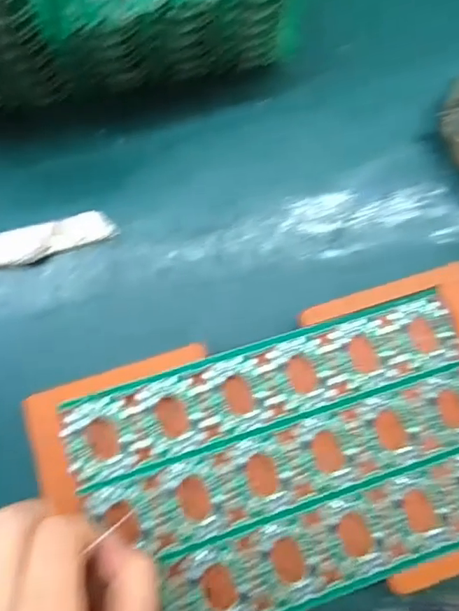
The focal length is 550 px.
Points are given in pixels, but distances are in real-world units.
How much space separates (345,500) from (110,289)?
16.3 centimetres

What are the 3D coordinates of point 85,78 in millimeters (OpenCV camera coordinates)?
(-80, -126, 293)

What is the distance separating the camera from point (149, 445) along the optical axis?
271 mm

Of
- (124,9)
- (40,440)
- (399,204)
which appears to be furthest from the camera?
(399,204)

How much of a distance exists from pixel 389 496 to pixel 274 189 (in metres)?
0.174

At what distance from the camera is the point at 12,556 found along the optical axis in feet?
0.709

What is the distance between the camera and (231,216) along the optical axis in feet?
1.028

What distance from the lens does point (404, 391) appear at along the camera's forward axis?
0.936 ft

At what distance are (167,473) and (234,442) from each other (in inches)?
1.38

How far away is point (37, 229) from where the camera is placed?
0.991 feet

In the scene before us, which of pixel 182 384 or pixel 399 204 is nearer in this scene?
pixel 182 384

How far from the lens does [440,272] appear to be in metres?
0.293

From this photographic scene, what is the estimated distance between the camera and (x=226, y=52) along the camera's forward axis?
0.295 metres

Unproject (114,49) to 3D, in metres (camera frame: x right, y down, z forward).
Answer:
(-0.060, -0.134, 0.274)

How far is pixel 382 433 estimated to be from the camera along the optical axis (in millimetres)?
282

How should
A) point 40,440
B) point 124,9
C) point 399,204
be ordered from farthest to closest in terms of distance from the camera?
1. point 399,204
2. point 40,440
3. point 124,9

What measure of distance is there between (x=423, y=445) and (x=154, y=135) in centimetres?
22.4

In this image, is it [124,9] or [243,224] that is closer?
[124,9]

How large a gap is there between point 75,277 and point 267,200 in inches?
4.63

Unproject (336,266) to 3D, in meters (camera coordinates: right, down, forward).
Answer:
(0.060, -0.022, 0.302)

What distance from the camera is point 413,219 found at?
305 millimetres

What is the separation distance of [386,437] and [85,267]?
183 mm

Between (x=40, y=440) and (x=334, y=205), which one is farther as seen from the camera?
(x=334, y=205)
